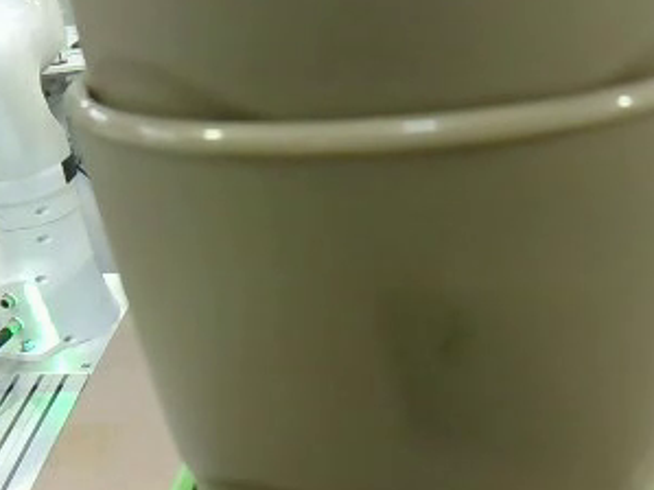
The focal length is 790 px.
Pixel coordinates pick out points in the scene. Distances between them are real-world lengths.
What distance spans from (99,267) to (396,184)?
36.40 inches

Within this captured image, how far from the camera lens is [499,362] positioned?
0.223 ft

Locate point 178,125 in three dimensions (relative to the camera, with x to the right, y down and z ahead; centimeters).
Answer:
(-1.2, -1.0, 6.3)

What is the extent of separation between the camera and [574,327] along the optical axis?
0.067m

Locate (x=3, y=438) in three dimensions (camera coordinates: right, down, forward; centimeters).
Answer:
(-32.4, 19.7, 72.7)

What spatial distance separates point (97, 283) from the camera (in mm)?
903

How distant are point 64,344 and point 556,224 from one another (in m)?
0.866

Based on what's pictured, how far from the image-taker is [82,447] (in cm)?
48.8

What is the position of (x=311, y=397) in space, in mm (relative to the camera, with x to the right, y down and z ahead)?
(-2, 14, 73)

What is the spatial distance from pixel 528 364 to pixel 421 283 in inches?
0.54

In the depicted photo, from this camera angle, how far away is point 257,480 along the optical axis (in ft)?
0.273

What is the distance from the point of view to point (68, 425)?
0.509 meters

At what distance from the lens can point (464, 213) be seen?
0.060 meters

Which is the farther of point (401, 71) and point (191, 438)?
point (191, 438)

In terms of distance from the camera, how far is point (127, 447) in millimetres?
483

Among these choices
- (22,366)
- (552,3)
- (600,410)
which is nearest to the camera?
(552,3)

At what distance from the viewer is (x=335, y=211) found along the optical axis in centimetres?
6.1

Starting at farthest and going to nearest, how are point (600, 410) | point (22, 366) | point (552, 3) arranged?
point (22, 366), point (600, 410), point (552, 3)

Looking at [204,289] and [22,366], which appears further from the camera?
[22,366]

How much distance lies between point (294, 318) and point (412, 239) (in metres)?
0.013

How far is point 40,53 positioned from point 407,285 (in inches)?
31.60
